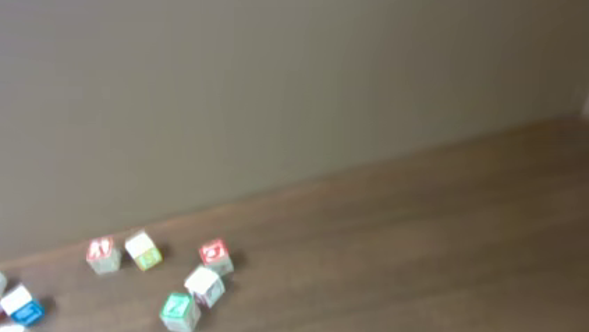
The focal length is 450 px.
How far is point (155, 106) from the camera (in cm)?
53.6
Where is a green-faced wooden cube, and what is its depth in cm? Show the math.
Location: (178, 314)
Opposite edges: (171, 331), (189, 296)
Size in the image = sqrt((189 - 171)^2 + (331 - 296)^2) = 39 px
Physical size: about 4.4 cm
Depth = focal length * physical size / size in the image = 450 * 4.4 / 39 = 50.8 cm
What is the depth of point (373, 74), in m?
0.58
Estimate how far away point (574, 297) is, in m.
0.48
